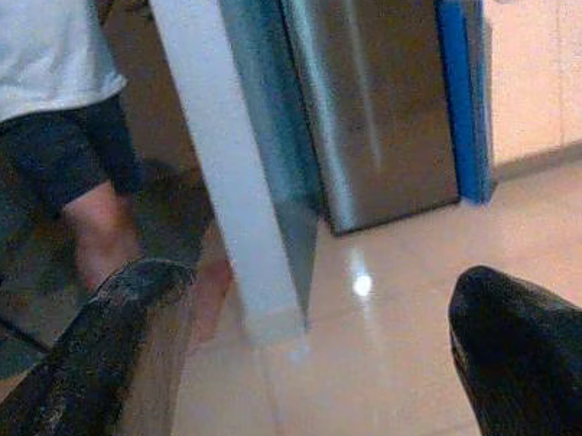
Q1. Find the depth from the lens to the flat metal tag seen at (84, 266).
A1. no flat metal tag in view

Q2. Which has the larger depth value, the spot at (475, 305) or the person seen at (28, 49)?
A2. the person seen at (28, 49)

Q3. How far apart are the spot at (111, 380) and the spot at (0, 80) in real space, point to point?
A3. around 126.3 cm

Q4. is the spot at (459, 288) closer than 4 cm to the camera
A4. no

